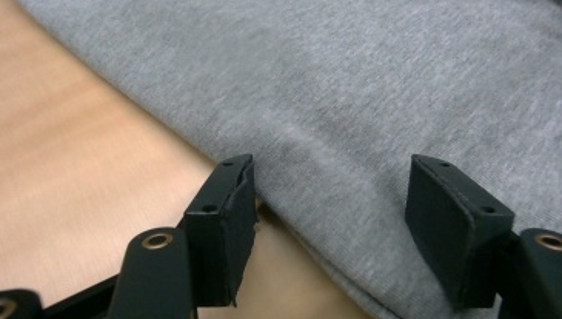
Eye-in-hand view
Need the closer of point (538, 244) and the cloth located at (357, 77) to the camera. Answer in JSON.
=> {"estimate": "point (538, 244)"}
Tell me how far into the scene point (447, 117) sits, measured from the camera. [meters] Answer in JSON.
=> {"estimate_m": 0.105}
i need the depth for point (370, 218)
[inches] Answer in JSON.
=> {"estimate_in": 3.6}
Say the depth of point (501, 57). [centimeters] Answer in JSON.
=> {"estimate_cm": 11.8}
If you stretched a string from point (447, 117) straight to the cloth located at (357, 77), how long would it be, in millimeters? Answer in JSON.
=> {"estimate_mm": 33}
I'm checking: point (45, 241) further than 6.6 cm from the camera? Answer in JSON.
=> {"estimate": true}
